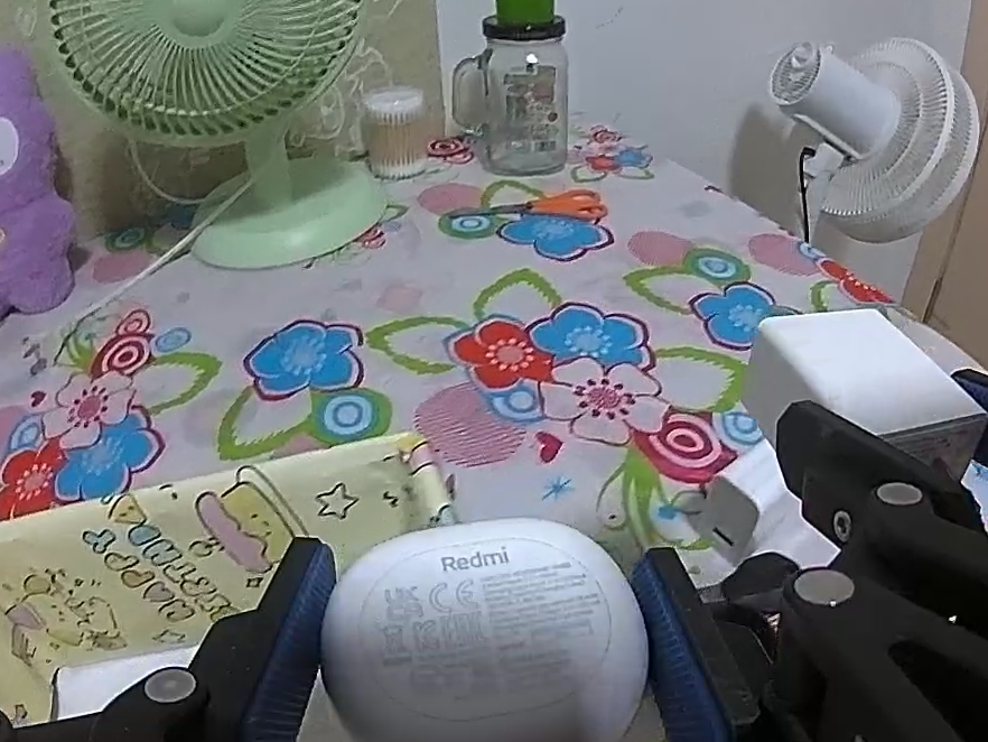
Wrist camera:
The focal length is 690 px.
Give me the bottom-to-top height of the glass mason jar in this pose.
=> 0.121 m.
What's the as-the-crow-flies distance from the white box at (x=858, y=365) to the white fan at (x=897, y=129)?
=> 0.784 m.
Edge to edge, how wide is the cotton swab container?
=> 0.062 m.
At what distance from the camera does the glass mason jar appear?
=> 0.561 m.
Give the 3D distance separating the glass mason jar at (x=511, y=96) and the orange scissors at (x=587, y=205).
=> 0.118 m.
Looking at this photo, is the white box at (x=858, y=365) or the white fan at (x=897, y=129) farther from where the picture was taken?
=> The white fan.
